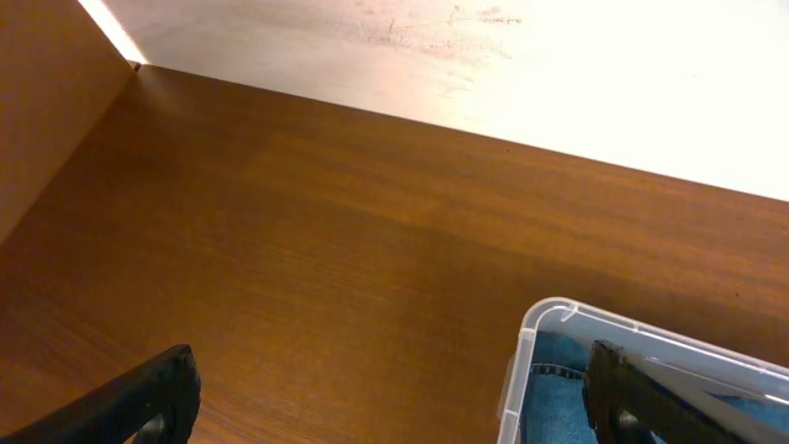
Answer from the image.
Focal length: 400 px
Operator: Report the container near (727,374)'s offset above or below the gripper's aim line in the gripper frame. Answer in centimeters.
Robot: down: 15.0 cm
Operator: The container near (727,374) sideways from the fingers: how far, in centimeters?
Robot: right: 23.8 cm
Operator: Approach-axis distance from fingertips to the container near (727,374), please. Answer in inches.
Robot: 5.4 in
